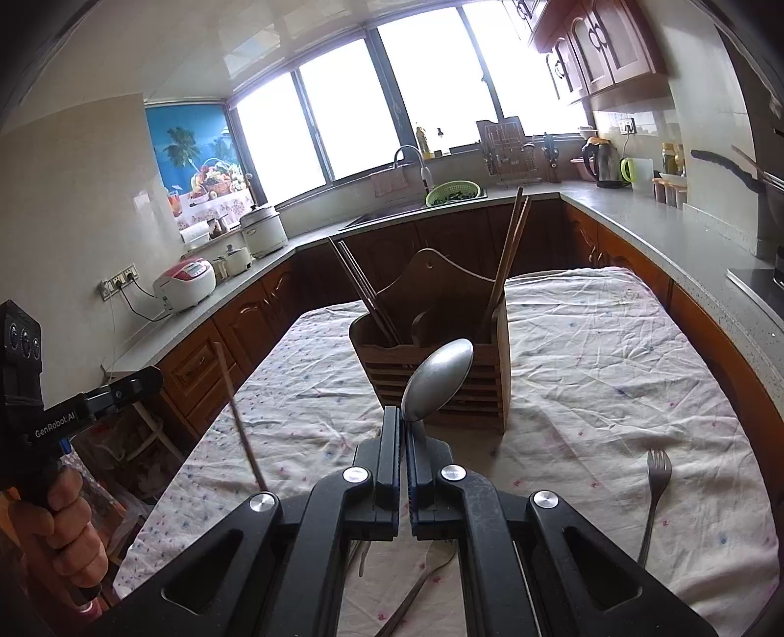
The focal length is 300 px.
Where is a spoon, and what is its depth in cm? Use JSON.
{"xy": [439, 373], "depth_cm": 10.5}
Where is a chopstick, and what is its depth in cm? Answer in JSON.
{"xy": [239, 422], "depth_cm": 42.9}
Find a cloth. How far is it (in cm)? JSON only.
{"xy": [613, 368], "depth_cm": 30.8}
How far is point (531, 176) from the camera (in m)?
1.400
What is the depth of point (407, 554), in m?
0.211
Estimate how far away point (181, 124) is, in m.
1.325
